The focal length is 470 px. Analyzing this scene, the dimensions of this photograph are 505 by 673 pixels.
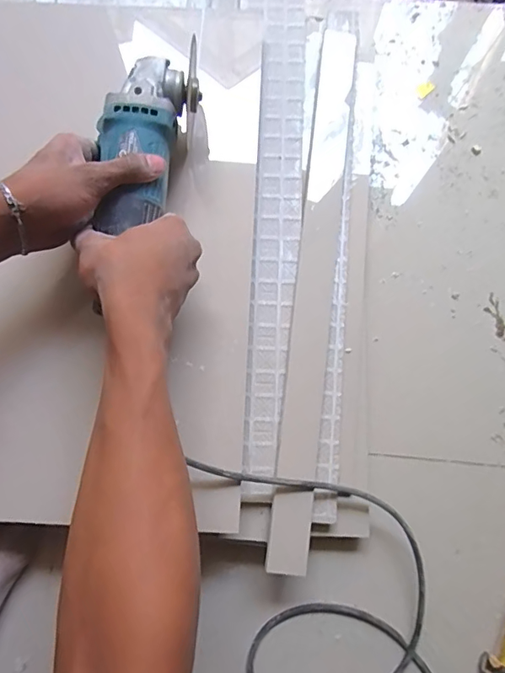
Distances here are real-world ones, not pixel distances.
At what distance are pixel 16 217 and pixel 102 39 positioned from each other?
35.7cm

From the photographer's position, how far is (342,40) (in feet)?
1.845

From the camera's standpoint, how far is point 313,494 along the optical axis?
466 millimetres

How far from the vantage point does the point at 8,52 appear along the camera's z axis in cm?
60.4

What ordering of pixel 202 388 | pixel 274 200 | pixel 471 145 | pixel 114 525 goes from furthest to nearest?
pixel 471 145 → pixel 274 200 → pixel 202 388 → pixel 114 525

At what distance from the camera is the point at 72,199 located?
0.373 metres

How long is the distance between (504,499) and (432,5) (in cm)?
62.9

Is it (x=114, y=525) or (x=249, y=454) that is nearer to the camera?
(x=114, y=525)

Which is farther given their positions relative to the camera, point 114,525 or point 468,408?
point 468,408

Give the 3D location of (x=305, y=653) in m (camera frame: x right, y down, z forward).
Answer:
(0.054, 0.325, 0.488)

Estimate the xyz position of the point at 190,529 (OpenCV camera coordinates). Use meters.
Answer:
(-0.040, 0.124, 0.303)

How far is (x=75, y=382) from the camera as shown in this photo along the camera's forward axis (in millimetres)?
469

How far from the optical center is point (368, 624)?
19.39 inches

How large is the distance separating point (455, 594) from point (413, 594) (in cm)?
5.0

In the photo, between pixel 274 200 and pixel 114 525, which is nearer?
pixel 114 525

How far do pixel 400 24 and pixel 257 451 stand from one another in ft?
1.890

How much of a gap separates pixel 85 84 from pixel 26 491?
54.4 centimetres

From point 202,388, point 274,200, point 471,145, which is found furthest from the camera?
point 471,145

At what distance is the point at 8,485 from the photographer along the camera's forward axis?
0.438 meters

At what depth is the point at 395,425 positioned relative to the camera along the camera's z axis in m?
0.531

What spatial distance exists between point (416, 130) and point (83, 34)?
0.434 metres

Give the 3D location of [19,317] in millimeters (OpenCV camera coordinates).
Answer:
(-232, -19, 465)

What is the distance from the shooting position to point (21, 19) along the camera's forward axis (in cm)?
55.5
